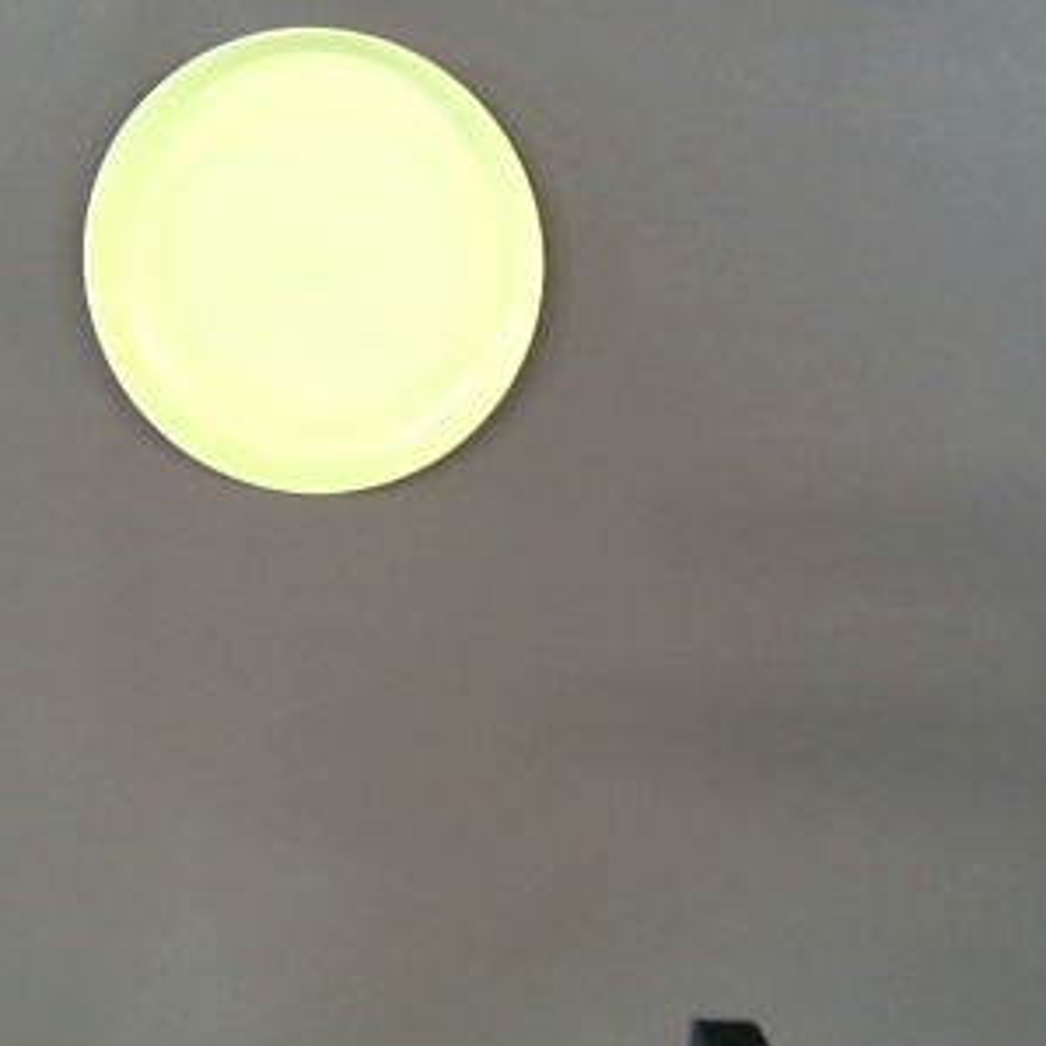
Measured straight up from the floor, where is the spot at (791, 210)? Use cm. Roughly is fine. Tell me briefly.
It's 0 cm up.
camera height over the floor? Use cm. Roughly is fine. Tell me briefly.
The camera is at 57 cm.
